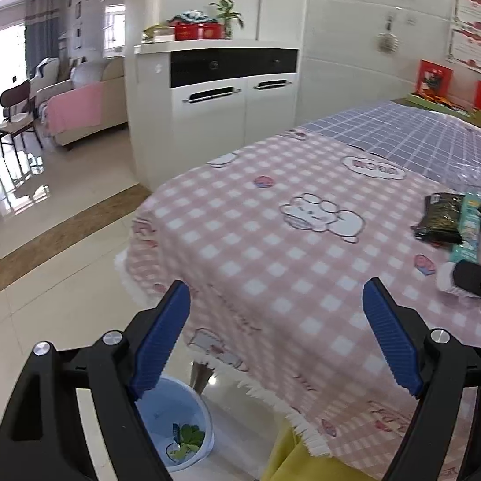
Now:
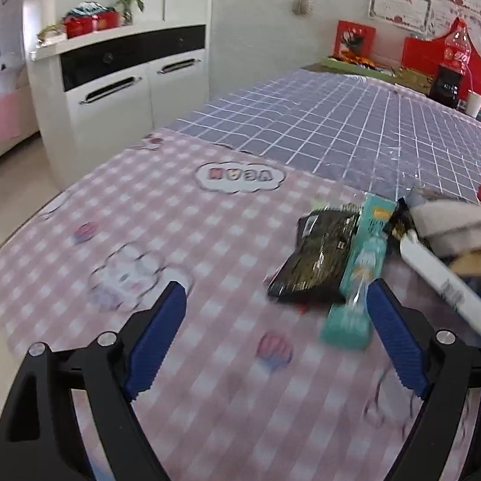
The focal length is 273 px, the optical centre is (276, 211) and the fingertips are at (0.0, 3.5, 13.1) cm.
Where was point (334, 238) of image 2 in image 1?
[452, 205]
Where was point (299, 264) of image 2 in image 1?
[434, 217]
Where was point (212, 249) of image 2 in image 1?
[371, 205]
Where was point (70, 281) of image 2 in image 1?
[260, 209]
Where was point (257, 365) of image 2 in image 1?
[416, 271]
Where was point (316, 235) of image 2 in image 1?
[442, 202]
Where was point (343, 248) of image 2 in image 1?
[458, 213]
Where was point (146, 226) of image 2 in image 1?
[317, 185]
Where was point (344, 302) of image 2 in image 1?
[461, 243]
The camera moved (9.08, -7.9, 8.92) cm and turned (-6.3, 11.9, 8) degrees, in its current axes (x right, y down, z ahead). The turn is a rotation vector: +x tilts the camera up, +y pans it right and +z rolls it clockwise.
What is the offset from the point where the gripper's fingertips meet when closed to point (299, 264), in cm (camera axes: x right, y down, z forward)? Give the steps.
In image 1: (434, 217)
Lens distortion: significant, but it mostly cancels in the depth
With the camera's turn undone = (434, 217) rotated by (6.3, -11.9, -8) degrees = (364, 171)
Parallax in y = 171 - 264 = -93 px
Pixels from centre = 171 - 211 = -40 px
Depth = (focal length * move down - pixels from centre * move ahead) / parallax = (273 * (-7.9) - (-40) * 8.92) / (-93) = (-2156.7 - (-356.8)) / (-93) = -1799.9 / (-93) = 19.4 cm
Right of the camera = (x - centre x) * depth / focal length = (299 - 276) * 19.4 / 273 = 1.6 cm
Down from the camera = (y - centre y) * depth / focal length = (264 - 211) * 19.4 / 273 = 3.8 cm
Offset = (right, down, depth) - fingertips = (1.6, 3.8, 19.4) - (0.0, 3.5, 13.1) = (1.6, 0.3, 6.3) cm
Would closing now pinch that exact spot? no
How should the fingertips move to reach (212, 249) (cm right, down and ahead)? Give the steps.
In image 1: (371, 205)
Lens distortion: too large to triangulate
Depth ~ 21.0 cm
Right of the camera ~ -5.1 cm
Down from the camera ~ 3.0 cm
Offset = (right, down, depth) - fingertips = (-5.1, 3.0, 21.0) - (0.0, 3.5, 13.1) = (-5.1, -0.5, 7.9) cm
Would closing now pinch that exact spot? no
